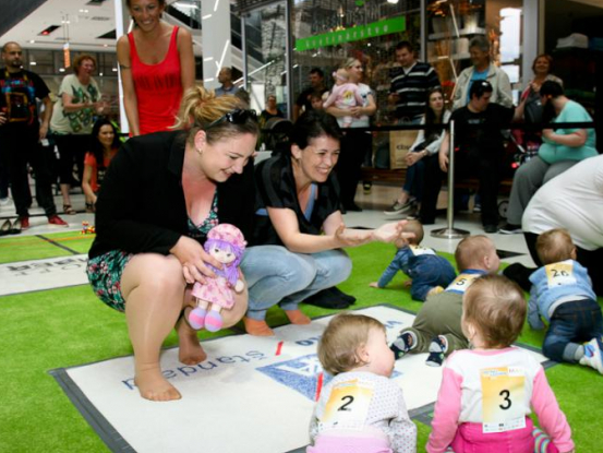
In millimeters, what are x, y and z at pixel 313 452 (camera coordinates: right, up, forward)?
(26, -488, 1479)

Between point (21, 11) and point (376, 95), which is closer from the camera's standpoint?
point (376, 95)

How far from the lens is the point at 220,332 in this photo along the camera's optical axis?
3.01 meters

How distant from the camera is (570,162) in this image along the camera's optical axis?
512 centimetres

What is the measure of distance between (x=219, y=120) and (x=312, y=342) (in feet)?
3.49

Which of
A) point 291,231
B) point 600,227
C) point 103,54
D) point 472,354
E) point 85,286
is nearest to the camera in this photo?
point 472,354

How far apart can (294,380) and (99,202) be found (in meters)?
0.89

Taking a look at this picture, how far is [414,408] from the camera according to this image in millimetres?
2108

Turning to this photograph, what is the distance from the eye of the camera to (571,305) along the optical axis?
2.53m

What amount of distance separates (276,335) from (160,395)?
0.80m

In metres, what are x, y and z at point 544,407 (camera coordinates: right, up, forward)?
(0.59, -0.44, 1.64)

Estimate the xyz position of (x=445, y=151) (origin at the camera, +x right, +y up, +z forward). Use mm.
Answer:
(1278, 667, 6127)

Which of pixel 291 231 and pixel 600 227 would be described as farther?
pixel 600 227

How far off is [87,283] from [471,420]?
294 centimetres

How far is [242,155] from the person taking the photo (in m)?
2.19

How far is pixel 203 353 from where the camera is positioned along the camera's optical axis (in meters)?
2.60

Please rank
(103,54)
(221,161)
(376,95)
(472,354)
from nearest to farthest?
(472,354), (221,161), (376,95), (103,54)

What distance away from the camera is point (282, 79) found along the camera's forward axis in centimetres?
1132

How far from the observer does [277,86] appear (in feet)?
37.6

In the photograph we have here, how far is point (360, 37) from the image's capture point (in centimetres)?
960

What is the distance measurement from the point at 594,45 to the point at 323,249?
5.96 m

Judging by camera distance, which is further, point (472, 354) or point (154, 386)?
point (154, 386)

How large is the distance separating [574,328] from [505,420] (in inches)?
39.9
